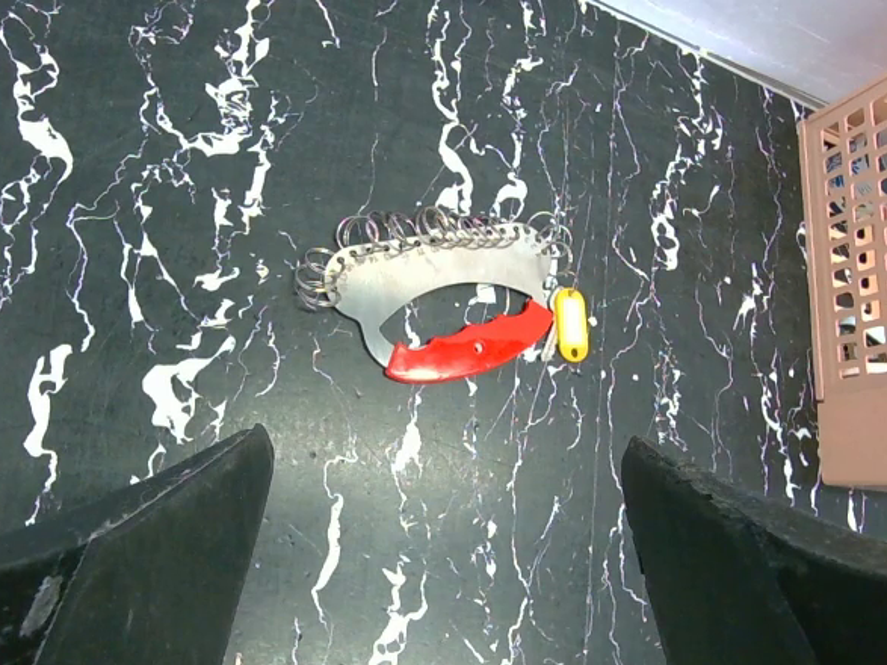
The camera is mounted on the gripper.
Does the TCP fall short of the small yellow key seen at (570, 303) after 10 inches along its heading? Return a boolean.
false

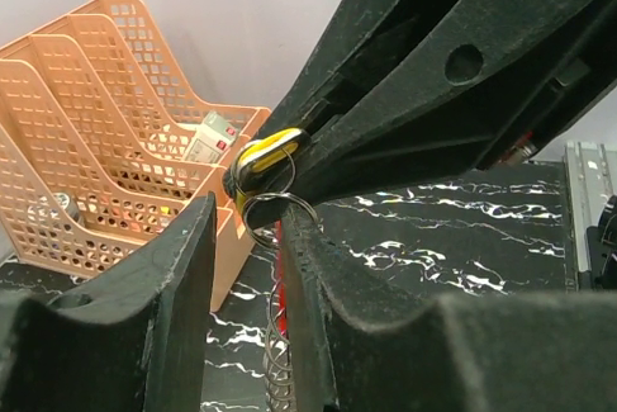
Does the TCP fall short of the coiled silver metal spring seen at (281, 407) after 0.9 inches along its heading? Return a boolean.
true

